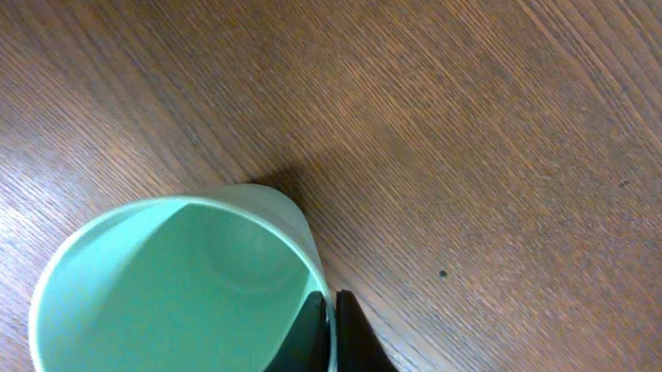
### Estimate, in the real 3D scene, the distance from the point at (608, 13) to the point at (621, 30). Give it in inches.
0.4 inches

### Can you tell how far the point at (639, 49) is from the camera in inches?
6.3 inches

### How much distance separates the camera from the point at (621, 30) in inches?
6.2 inches

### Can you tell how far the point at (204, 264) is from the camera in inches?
6.1 inches

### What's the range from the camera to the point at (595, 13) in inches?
6.2 inches

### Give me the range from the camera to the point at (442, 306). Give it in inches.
7.0 inches

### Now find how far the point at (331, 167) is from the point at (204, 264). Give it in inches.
2.9 inches

